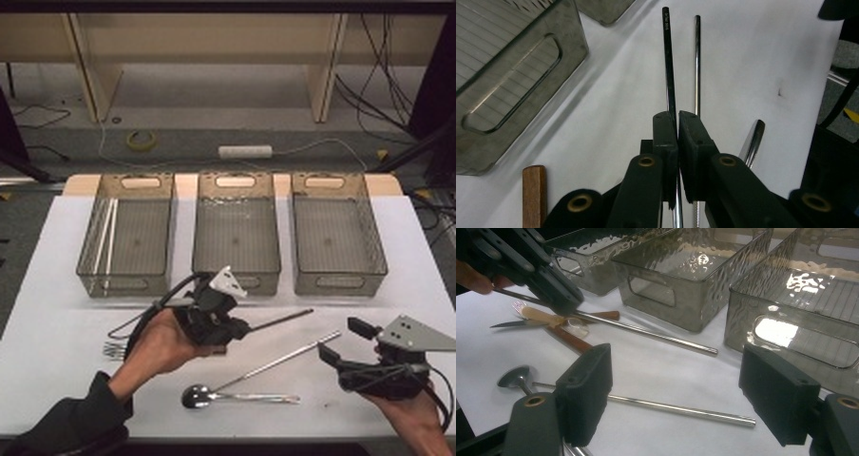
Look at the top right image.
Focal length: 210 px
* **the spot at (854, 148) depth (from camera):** 34 cm.
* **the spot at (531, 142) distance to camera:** 18 cm.
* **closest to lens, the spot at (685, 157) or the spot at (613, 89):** The spot at (685, 157).
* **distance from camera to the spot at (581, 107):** 19 cm.
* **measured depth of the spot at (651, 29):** 23 cm.
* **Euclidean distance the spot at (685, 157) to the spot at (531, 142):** 15 cm.
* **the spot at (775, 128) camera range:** 21 cm.
